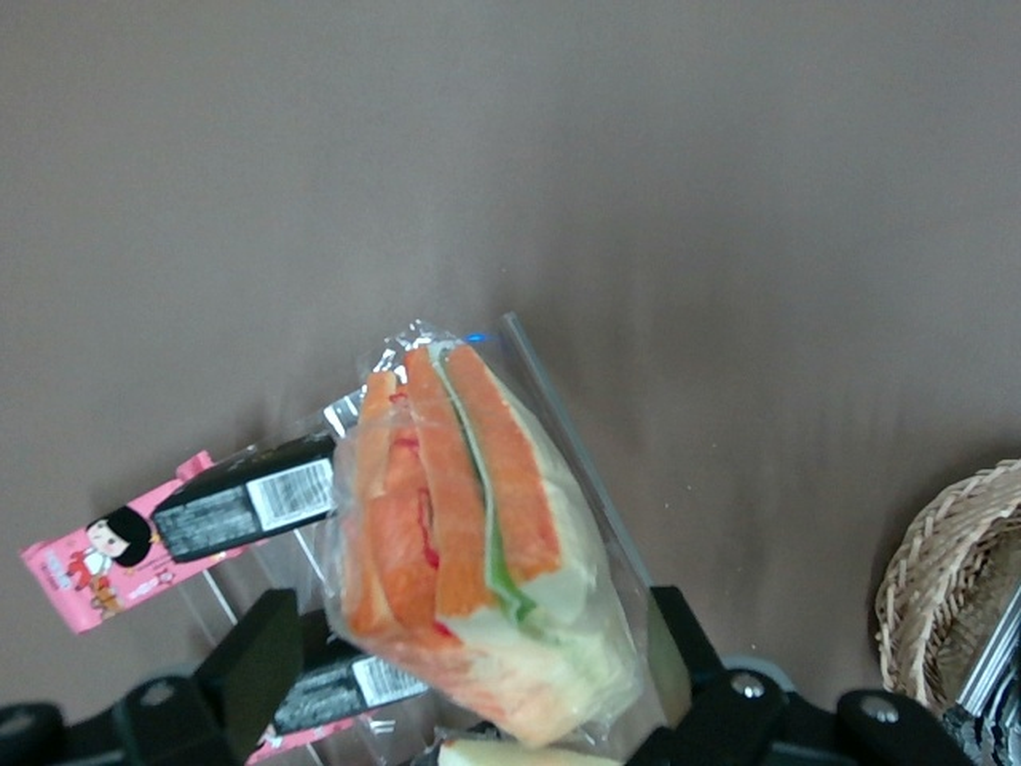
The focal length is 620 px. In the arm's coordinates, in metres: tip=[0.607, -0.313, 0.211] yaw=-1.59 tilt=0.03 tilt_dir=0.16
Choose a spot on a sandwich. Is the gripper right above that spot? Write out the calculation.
Sandwich: at (471, 557)
Where the gripper would land: (478, 595)
Error right in the image ≈ 0.002 m
Error up in the image ≈ 0.021 m
Image right, in the arm's axes = (cos(yaw), sin(yaw)) = (cos(-1.59), sin(-1.59)) = (-0.019, -1.000)
Image up, in the arm's axes = (-sin(yaw), cos(yaw)) = (1.000, -0.019)
Move = error right * image right + error up * image up = 0.002 * (-0.019, -1.000) + 0.021 * (1.000, -0.019) = (0.021, -0.002) m
New position = tip + move = (0.607, -0.313) + (0.021, -0.002) = (0.628, -0.315) m
Distance to move = sqrt(0.021^2 + (-0.002)^2) = 0.021 m
Lined up (within 0.02 m)? 0.021 >= 0.02, so no
